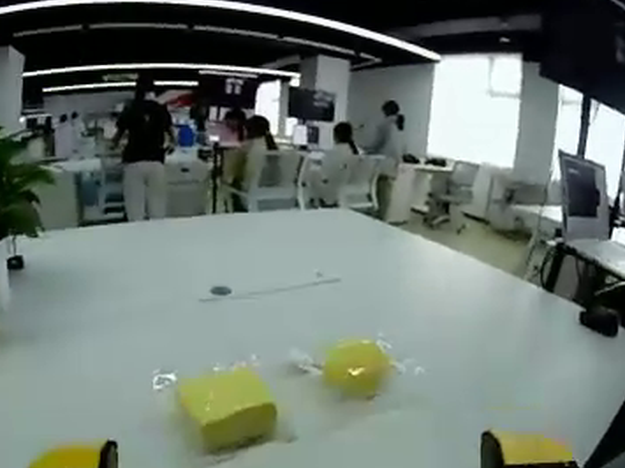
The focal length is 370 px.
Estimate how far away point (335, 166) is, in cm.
327.9
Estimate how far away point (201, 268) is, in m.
0.78
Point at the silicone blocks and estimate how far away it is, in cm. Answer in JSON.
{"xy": [227, 407], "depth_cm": 33.7}
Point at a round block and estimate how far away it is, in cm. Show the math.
Position in the image: (358, 366)
Edge pixels: (326, 352), (385, 381)
Span in pixels = √((385 − 326)² + (381 − 352)²) = 66 px
True span ≈ 8.1 cm
Distance = focal length × true span / span in pixels = 370 × 8.1 / 66 = 45.4 cm
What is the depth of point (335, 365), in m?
0.43
